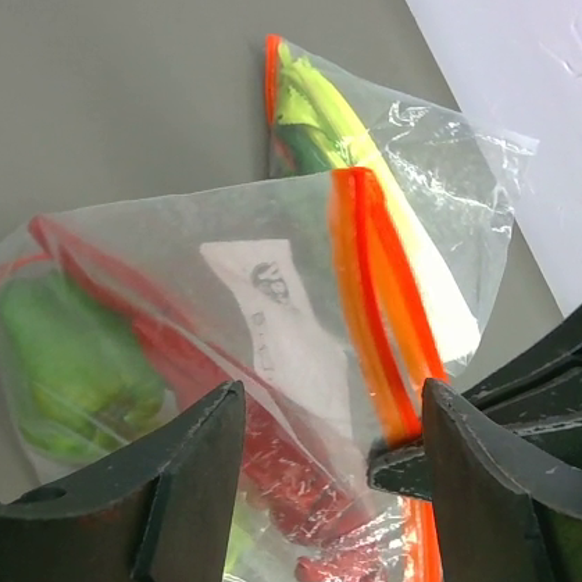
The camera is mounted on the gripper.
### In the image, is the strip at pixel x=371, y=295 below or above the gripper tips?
above

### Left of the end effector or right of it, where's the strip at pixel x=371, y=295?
right

